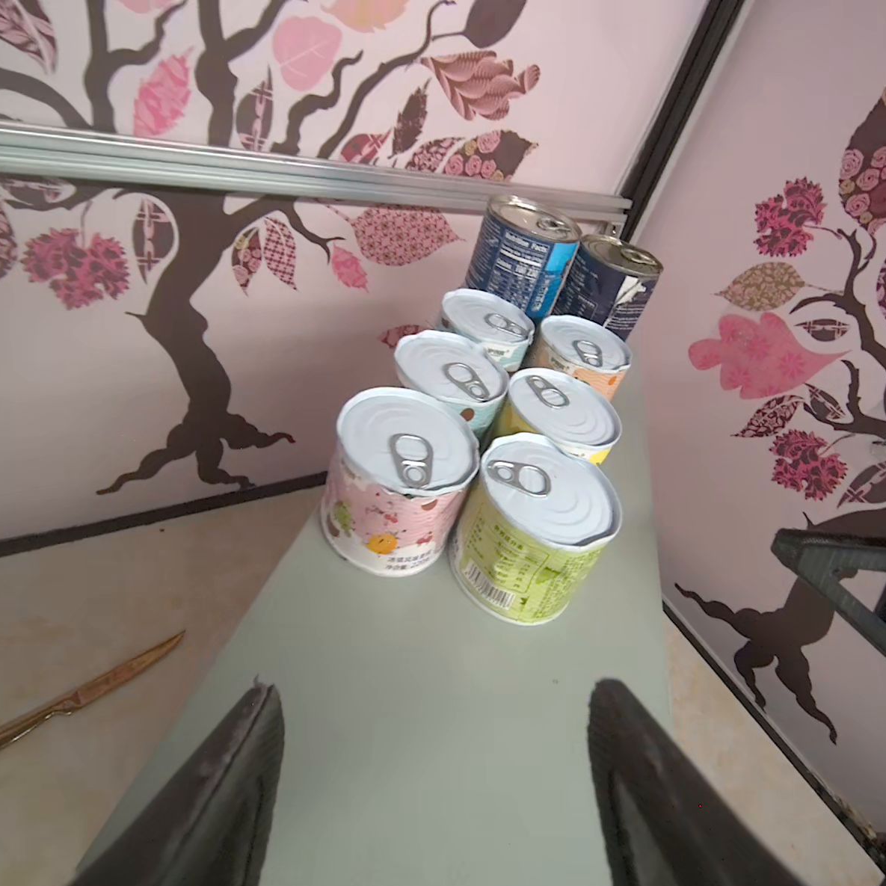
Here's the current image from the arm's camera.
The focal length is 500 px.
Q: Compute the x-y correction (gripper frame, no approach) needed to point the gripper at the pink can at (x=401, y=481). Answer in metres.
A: 0.011 metres to the left, 0.038 metres down
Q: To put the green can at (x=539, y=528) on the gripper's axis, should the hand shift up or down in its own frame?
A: down
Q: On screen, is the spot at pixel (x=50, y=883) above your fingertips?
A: no
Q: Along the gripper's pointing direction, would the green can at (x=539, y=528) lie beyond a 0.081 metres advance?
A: yes
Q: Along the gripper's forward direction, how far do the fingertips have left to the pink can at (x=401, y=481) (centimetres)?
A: approx. 13.7 centimetres
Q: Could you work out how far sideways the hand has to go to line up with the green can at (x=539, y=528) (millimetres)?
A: 53 millimetres to the right
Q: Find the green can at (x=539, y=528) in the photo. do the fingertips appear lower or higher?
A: lower
